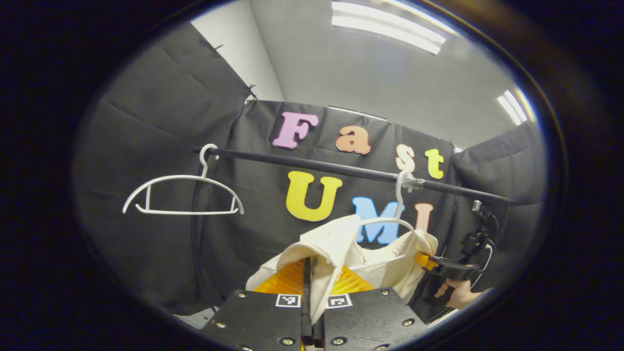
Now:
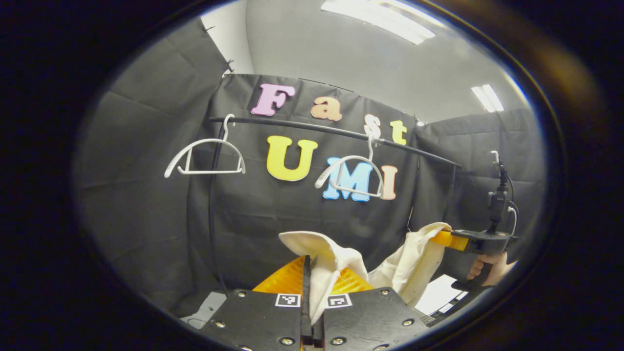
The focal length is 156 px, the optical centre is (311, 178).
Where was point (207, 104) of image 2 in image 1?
[229, 132]
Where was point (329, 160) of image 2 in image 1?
[355, 200]
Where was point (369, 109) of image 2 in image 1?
[401, 139]
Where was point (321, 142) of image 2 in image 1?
[346, 179]
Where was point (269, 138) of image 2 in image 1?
[290, 174]
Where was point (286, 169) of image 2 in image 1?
[307, 208]
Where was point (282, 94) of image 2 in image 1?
[305, 124]
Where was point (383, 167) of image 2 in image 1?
[417, 206]
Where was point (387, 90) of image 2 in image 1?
[418, 114]
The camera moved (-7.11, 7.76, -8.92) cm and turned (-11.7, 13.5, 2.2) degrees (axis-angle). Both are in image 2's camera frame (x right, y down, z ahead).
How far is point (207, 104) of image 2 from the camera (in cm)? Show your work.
Match in image 1: (229, 132)
Lens distortion: too large to triangulate
Depth by eye ≈ 81.7 cm
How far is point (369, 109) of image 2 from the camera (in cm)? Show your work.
Match in image 1: (401, 139)
Lens distortion: too large to triangulate
Depth by eye ≈ 98.1 cm
